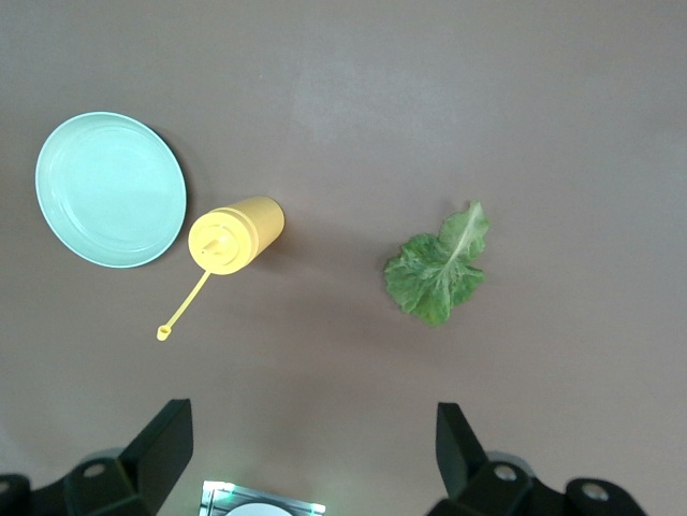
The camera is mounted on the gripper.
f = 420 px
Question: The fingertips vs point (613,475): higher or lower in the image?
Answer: higher

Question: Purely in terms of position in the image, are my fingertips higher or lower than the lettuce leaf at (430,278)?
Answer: lower

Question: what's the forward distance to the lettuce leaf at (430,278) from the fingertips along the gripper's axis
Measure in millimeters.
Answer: 382 millimeters

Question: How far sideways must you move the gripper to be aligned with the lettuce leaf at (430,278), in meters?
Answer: right by 0.126 meters

